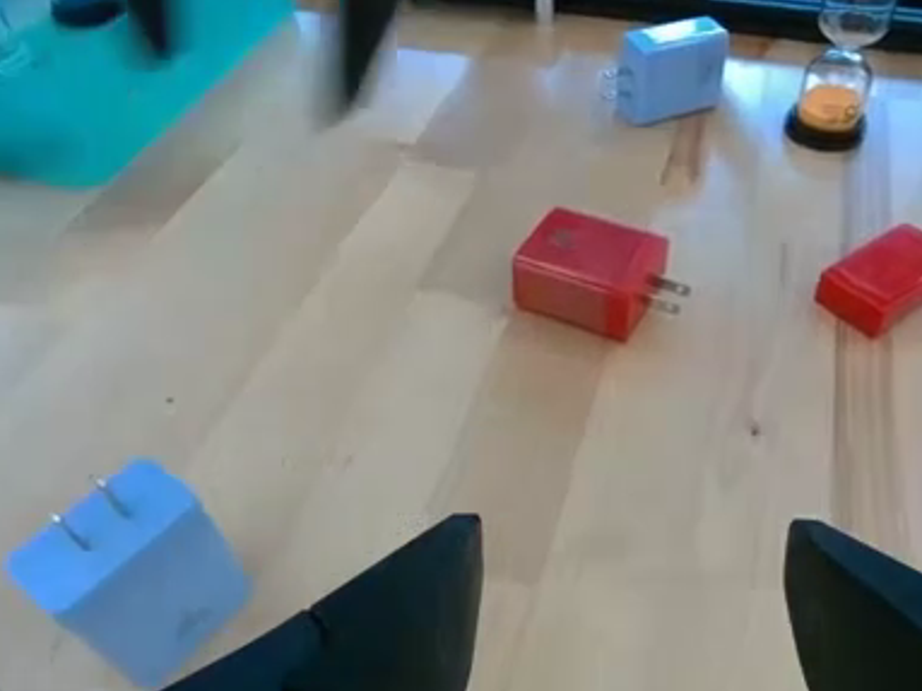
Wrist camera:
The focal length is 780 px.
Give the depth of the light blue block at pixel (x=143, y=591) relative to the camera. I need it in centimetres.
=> 21.5 cm
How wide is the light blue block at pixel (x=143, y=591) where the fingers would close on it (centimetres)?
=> 5.8 cm
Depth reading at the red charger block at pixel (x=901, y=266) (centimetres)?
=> 34.7 cm
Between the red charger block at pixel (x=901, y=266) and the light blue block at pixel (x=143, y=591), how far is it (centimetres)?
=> 32.0 cm
